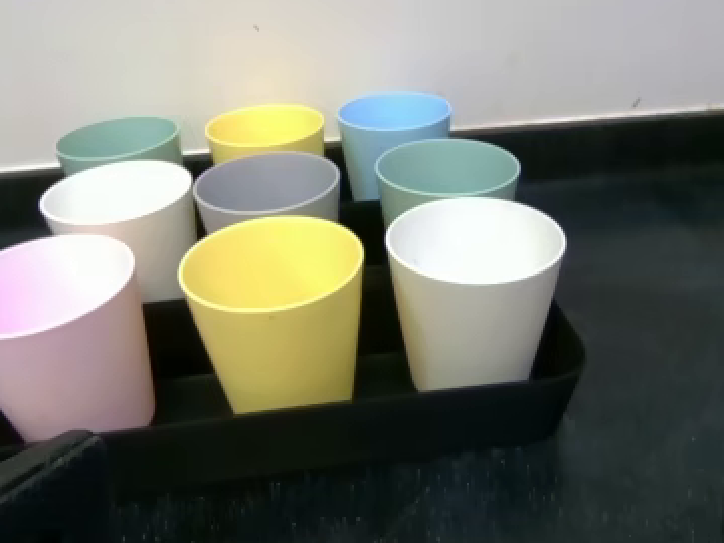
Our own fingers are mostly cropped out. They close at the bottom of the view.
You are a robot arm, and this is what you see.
Operator: Robot, how far forward along the gripper's pointing direction is the black rectangular tray seen at <356, 423> from your fingertips?
1. 0.05 m 2. 0.14 m 3. 0.08 m
Robot: 2. 0.14 m
Operator: What lateral offset do the fingertips have to make up to be aligned with the black rectangular tray seen at <356, 423>?
1. left: 0.02 m 2. right: 0.02 m
Robot: 1. left: 0.02 m
